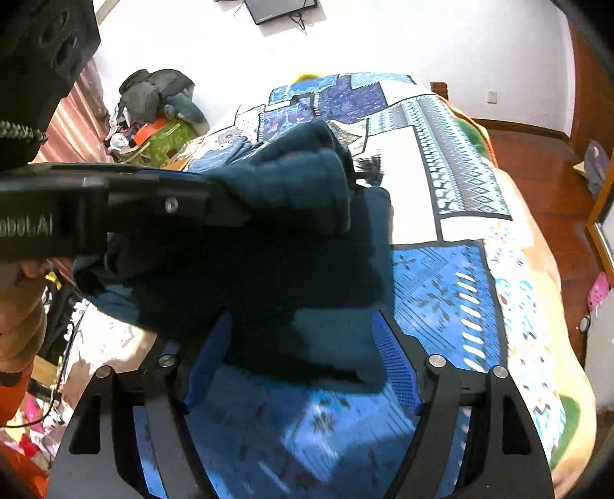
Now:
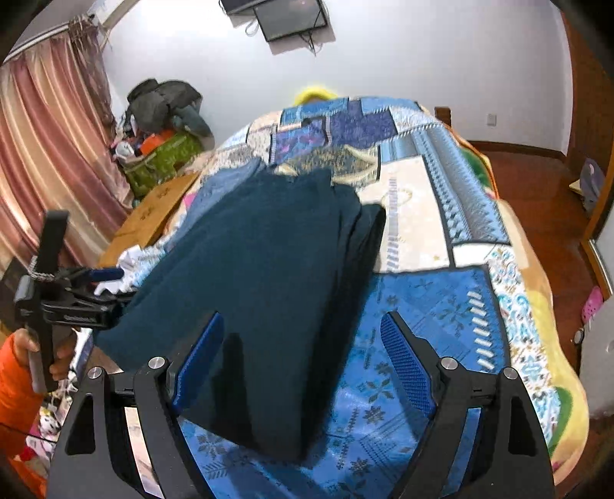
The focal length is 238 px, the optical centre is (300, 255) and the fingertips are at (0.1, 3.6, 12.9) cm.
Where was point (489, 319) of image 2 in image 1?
[483, 308]
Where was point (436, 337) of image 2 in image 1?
[416, 327]
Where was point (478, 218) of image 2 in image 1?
[472, 187]
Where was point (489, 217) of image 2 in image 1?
[486, 186]
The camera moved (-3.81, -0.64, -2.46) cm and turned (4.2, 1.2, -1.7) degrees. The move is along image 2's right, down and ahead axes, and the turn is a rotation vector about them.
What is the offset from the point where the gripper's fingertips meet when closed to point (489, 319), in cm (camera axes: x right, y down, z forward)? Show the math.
Same point in image 1: (483, 308)
Lens distortion: too large to triangulate
Depth by eye ≈ 14.8 cm
Right of the camera ≈ 16.1 cm
Down from the camera ≈ 5.5 cm
Offset = (right, down, depth) − fingertips = (16.1, 5.5, 14.8) − (0.1, 3.6, 12.9) = (16.0, 1.9, 1.9) cm
Would the fingertips close on that exact spot? no
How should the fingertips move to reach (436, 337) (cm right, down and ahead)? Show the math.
Same point in image 1: (416, 327)
Lens distortion: too large to triangulate
Depth by eye ≈ 15.9 cm
Right of the camera ≈ 10.9 cm
Down from the camera ≈ 6.6 cm
Offset = (right, down, depth) − fingertips = (10.9, 6.6, 15.9) − (0.1, 3.6, 12.9) = (10.8, 3.0, 3.0) cm
Would the fingertips close on that exact spot? no
